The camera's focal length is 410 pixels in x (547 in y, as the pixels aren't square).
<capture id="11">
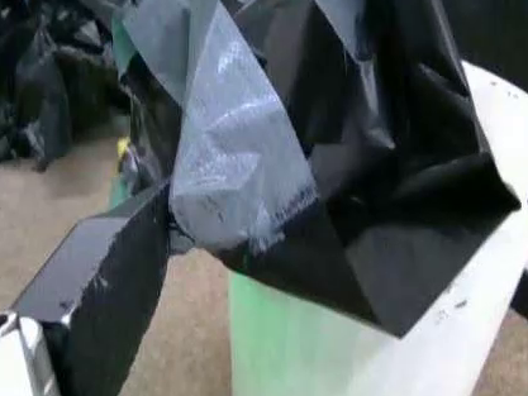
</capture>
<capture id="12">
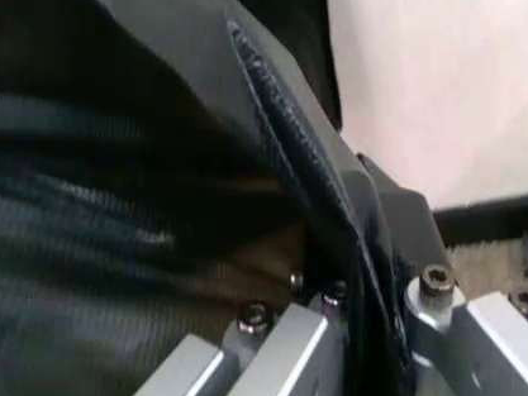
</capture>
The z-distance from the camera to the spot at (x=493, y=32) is 356 mm.
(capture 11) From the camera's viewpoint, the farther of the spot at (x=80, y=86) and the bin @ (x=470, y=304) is the spot at (x=80, y=86).
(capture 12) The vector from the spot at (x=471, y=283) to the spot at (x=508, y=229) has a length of 71 mm.
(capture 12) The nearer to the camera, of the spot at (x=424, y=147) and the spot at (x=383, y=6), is the spot at (x=383, y=6).
